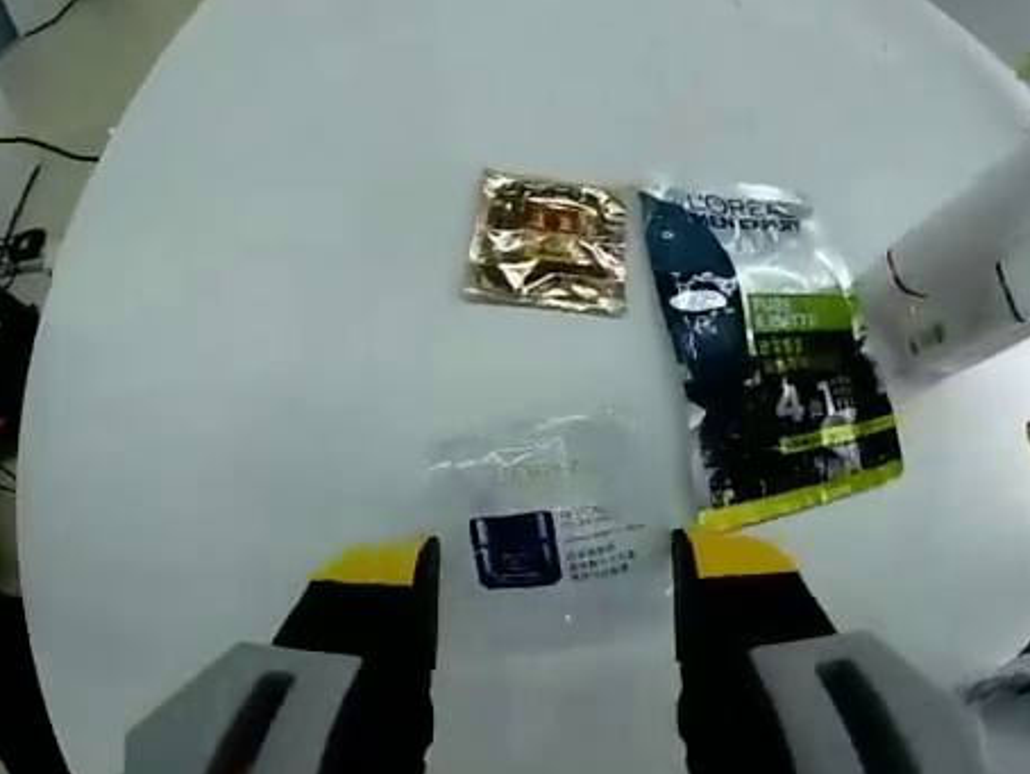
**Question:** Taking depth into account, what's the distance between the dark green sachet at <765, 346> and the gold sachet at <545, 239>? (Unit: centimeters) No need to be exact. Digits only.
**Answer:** 10

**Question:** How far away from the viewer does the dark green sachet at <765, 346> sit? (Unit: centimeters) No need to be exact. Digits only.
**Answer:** 19

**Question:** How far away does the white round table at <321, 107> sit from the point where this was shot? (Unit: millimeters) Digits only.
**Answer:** 206

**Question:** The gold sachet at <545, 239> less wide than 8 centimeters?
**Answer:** Yes

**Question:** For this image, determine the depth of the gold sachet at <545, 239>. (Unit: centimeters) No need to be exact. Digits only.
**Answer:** 19

